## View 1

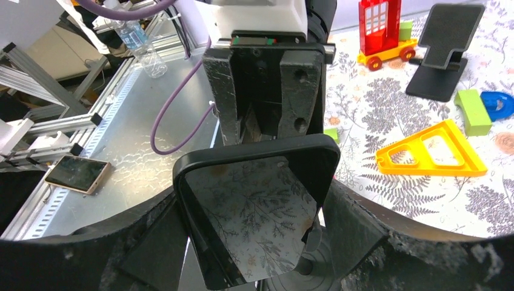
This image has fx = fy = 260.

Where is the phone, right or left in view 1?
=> left
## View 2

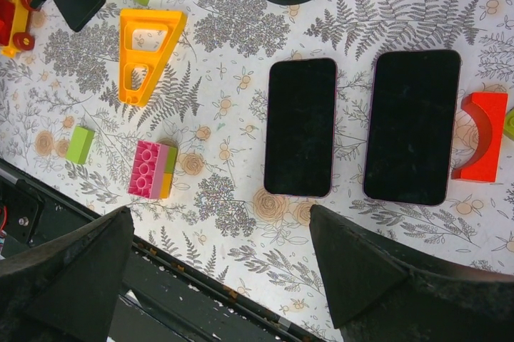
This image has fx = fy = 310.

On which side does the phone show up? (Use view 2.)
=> right
